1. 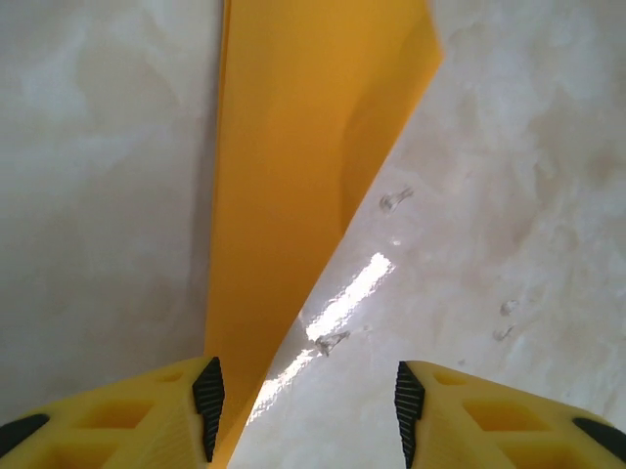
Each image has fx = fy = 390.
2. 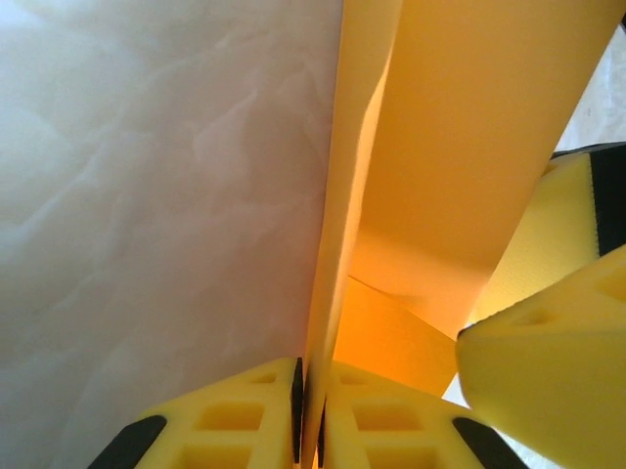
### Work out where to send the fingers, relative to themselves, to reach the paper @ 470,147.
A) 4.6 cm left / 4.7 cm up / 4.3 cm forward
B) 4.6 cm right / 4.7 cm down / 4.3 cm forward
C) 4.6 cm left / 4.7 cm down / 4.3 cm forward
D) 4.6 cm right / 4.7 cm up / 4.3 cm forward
D

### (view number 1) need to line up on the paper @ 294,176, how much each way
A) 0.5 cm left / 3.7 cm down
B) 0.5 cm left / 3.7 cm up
B

